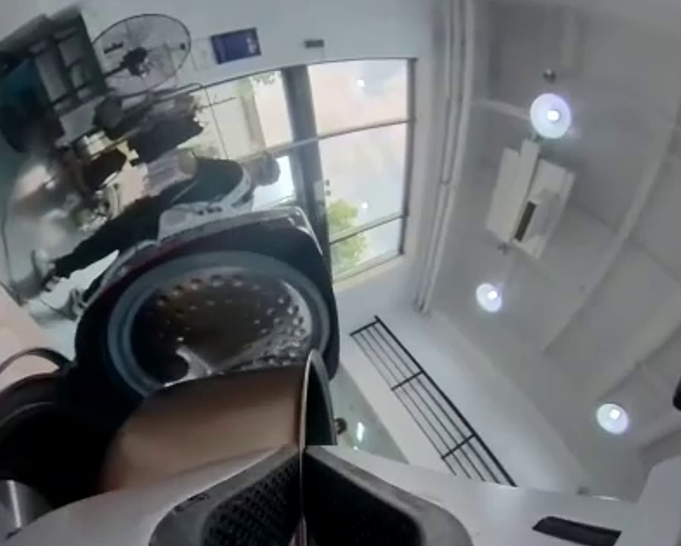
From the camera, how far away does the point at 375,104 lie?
136.46 inches

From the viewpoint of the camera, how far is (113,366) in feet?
0.60

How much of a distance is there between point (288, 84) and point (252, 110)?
1.682 feet

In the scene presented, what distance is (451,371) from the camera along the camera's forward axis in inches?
191.71

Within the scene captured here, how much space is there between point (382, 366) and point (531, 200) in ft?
12.24

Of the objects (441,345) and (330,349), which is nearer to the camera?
(330,349)

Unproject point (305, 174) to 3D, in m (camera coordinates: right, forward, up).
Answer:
(-0.438, 3.495, 1.340)

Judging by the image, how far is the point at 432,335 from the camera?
5.55 metres

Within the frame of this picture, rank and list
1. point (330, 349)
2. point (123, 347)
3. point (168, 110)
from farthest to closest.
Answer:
point (168, 110) → point (330, 349) → point (123, 347)

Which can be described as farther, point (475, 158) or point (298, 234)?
point (475, 158)

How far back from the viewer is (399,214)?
497.3cm

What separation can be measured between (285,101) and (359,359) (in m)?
4.44

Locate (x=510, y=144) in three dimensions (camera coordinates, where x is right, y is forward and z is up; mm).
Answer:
(2703, 3814, 2078)

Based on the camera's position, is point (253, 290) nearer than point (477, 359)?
Yes

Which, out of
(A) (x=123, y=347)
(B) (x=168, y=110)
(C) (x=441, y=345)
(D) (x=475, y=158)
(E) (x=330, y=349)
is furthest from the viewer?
(C) (x=441, y=345)

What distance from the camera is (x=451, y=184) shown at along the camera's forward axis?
4.12 meters

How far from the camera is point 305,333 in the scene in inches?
10.88

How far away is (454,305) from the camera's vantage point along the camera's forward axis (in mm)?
6023

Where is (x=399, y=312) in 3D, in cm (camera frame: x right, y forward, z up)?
(137.7, 607.3, -90.1)

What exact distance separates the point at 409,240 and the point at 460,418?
3.43m

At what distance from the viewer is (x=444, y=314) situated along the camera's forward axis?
5978mm

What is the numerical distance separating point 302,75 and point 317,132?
0.73 m

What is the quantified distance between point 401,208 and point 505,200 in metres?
1.78
